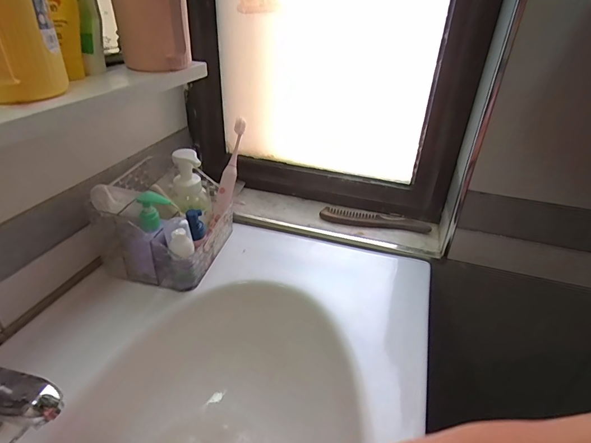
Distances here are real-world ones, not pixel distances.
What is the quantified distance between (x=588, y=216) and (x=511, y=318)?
0.660 ft

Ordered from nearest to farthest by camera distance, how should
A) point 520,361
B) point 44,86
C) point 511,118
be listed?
point 44,86 → point 511,118 → point 520,361

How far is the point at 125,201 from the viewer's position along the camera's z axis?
0.534 metres

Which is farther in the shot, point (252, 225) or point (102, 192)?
point (252, 225)

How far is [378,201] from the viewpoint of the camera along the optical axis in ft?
2.295

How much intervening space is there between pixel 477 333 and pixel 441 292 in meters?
0.097

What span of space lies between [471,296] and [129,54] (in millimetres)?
613

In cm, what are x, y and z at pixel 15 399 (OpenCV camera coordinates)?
(-23.4, 14.9, 30.7)

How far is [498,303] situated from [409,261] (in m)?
0.160

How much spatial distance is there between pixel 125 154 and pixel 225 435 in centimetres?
47.1

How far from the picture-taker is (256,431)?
0.484 meters

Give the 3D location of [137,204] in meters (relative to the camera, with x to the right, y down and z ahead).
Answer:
(-0.216, -0.023, 0.500)

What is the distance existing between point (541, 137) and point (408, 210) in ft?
0.836

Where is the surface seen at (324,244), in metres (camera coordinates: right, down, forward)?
(0.051, 0.041, 0.639)

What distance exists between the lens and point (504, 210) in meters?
0.519

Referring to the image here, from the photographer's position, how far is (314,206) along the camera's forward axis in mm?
717

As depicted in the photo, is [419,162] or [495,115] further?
[419,162]

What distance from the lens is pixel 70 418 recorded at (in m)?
0.429

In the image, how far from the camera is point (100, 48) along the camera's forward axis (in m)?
0.404

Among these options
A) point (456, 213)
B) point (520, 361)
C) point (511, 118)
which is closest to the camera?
point (511, 118)

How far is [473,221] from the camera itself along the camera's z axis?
1.778 feet

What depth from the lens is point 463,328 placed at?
2.061 ft

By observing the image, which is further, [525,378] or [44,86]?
[525,378]
